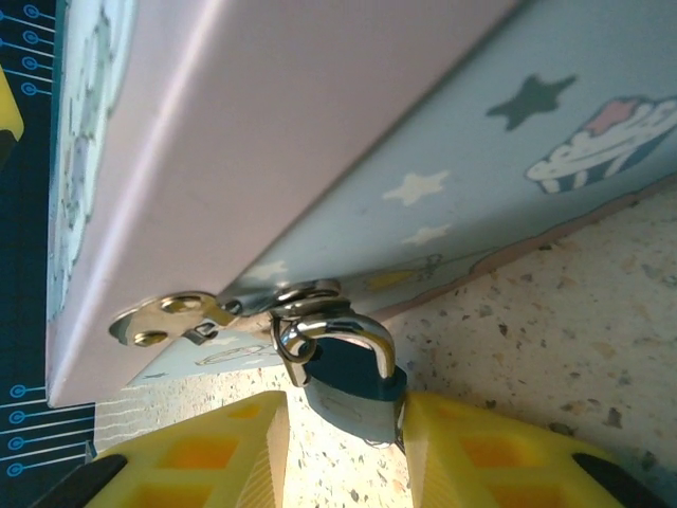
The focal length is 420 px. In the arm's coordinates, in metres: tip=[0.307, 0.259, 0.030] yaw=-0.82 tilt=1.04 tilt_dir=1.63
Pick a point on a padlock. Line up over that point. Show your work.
Padlock: at (351, 379)
Going straight down, the gripper lands at: (351, 411)
Error right in the picture ≈ 0.002 m
Error up in the picture ≈ 0.006 m
Picture right, in the arm's axes = (cos(yaw), sin(yaw)) = (cos(-0.82), sin(-0.82)) = (0.682, -0.731)
Picture up, in the arm's axes = (-sin(yaw), cos(yaw)) = (0.731, 0.682)
Move = error right * picture right + error up * picture up = 0.002 * (0.682, -0.731) + 0.006 * (0.731, 0.682) = (0.006, 0.003) m
Goal = tip + move = (0.307, 0.259) + (0.006, 0.003) = (0.313, 0.262) m
Distance to move = sqrt(0.006^2 + 0.003^2) = 0.007 m
Lined up before moving (within 0.02 m)? 0.007 < 0.02, so yes
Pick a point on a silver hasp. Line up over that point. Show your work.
Silver hasp: at (175, 309)
Going straight down, the gripper lands at: (351, 411)
Error right in the picture ≈ 0.012 m, ignoring height (the point only appears left of the landing spot because of the viewpoint)
Error up in the picture ≈ 0.023 m
Picture right, in the arm's axes = (cos(yaw), sin(yaw)) = (cos(-0.82), sin(-0.82)) = (0.682, -0.731)
Picture up, in the arm's axes = (-sin(yaw), cos(yaw)) = (0.731, 0.682)
Move = error right * picture right + error up * picture up = 0.012 * (0.682, -0.731) + 0.023 * (0.731, 0.682) = (0.025, 0.007) m
Goal = tip + move = (0.307, 0.259) + (0.025, 0.007) = (0.332, 0.266) m
Distance to move = sqrt(0.025^2 + 0.007^2) = 0.026 m
Lined up before moving (within 0.02 m)? 0.026 >= 0.02, so no
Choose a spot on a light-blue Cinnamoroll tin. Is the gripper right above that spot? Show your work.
Light-blue Cinnamoroll tin: at (276, 139)
Going straight down, the gripper lands at: (351, 411)
Error right in the picture ≈ 0.046 m, ignoring height (the point only appears left of the landing spot because of the viewpoint)
Error up in the picture ≈ 0.038 m
Picture right, in the arm's axes = (cos(yaw), sin(yaw)) = (cos(-0.82), sin(-0.82)) = (0.682, -0.731)
Picture up, in the arm's axes = (-sin(yaw), cos(yaw)) = (0.731, 0.682)
Move = error right * picture right + error up * picture up = 0.046 * (0.682, -0.731) + 0.038 * (0.731, 0.682) = (0.059, -0.008) m
Goal = tip + move = (0.307, 0.259) + (0.059, -0.008) = (0.366, 0.251) m
Distance to move = sqrt(0.059^2 + (-0.008)^2) = 0.060 m
Lined up (within 0.02 m)? 0.060 >= 0.02, so no
